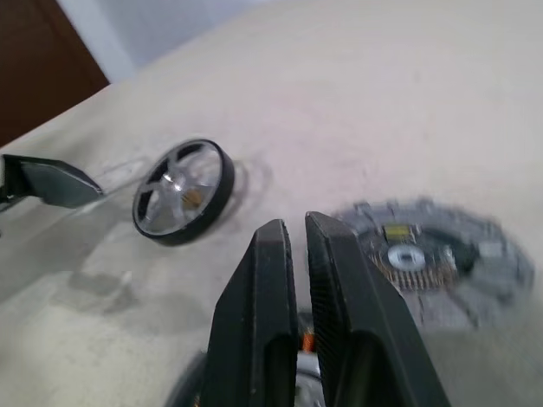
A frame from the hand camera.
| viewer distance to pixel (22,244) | 317 millimeters. |
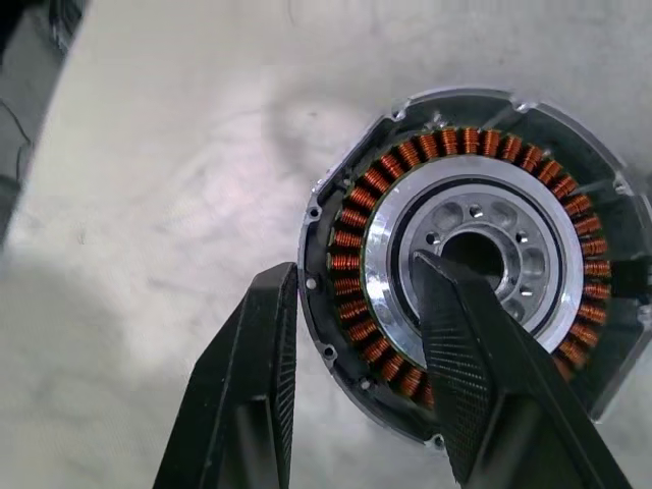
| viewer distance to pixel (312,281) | 105 millimeters. |
